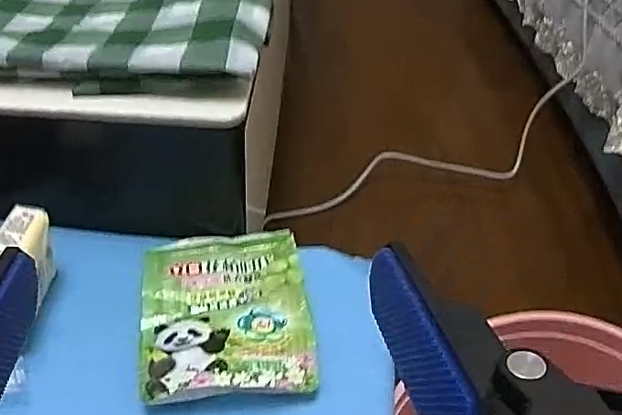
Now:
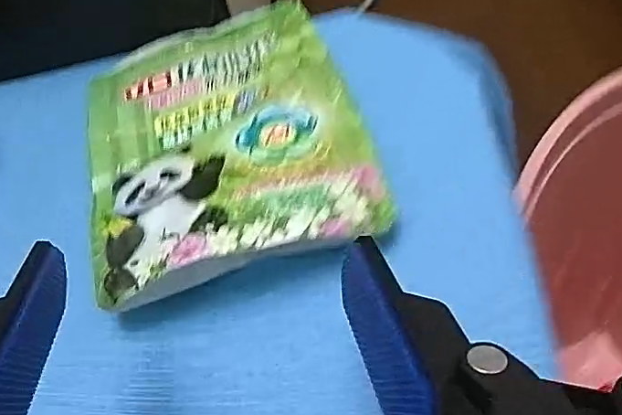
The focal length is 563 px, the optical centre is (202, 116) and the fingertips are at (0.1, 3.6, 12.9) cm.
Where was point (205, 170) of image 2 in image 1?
[217, 336]
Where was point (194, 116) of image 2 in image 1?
[212, 297]
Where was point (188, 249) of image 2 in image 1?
[202, 379]
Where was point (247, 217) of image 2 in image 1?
[238, 369]
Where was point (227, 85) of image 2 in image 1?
[237, 283]
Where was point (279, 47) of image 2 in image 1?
[273, 266]
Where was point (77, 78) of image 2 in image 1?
[135, 246]
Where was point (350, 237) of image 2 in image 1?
[290, 390]
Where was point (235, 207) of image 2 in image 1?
[231, 362]
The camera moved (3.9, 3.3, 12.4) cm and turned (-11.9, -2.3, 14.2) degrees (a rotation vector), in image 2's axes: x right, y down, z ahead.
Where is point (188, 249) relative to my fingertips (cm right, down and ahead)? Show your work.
In image 1: (202, 379)
Lens distortion: too large to triangulate
Estimated depth ~ 15.2 cm
Right of the camera = (x - centre x) * depth / focal length = (188 - 202) * 15.2 / 563 = -0.4 cm
Down from the camera = (y - centre y) * depth / focal length = (249 - 116) * 15.2 / 563 = 3.6 cm
From the fingertips = (right, down, depth) - fingertips = (-0.4, 3.6, 15.2) - (0.1, 3.6, 12.9) = (-0.5, 0.0, 2.3) cm
Is that point where the fingertips would close? no
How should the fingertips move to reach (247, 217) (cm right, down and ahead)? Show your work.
In image 1: (238, 369)
Lens distortion: too large to triangulate
Estimated depth ~ 15.5 cm
Right of the camera = (x - centre x) * depth / focal length = (247 - 202) * 15.5 / 563 = 1.2 cm
Down from the camera = (y - centre y) * depth / focal length = (217 - 116) * 15.5 / 563 = 2.8 cm
From the fingertips = (right, down, depth) - fingertips = (1.2, 2.8, 15.5) - (0.1, 3.6, 12.9) = (1.1, -0.8, 2.6) cm
Is that point where the fingertips would close? no
